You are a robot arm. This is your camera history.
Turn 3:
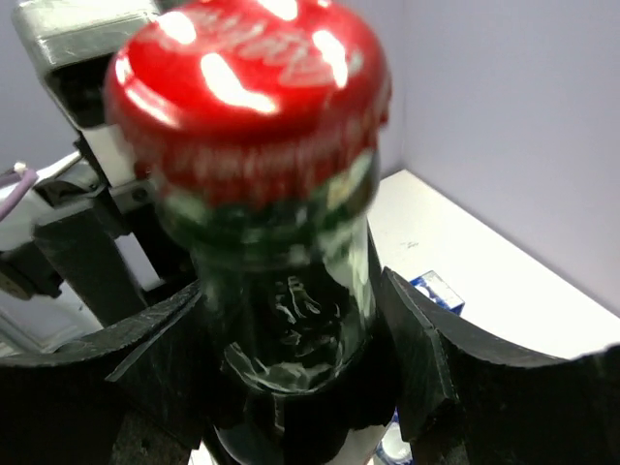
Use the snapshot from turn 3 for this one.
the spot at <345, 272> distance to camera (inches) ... 4.1
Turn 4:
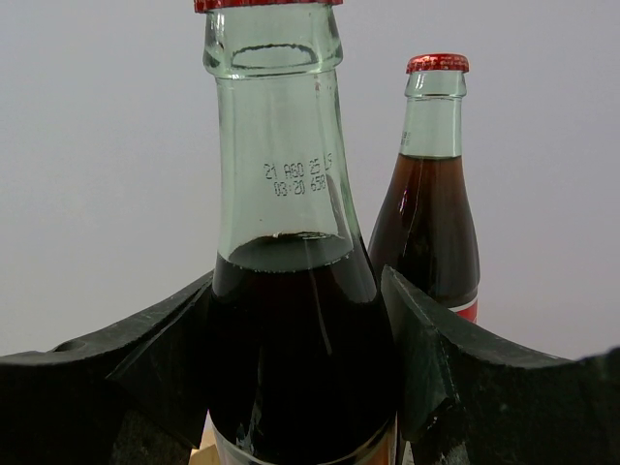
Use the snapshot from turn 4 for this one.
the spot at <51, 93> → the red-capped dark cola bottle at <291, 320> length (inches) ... 16.1
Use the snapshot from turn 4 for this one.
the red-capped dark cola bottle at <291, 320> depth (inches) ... 4.0
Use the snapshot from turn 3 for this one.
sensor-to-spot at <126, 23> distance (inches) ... 4.9
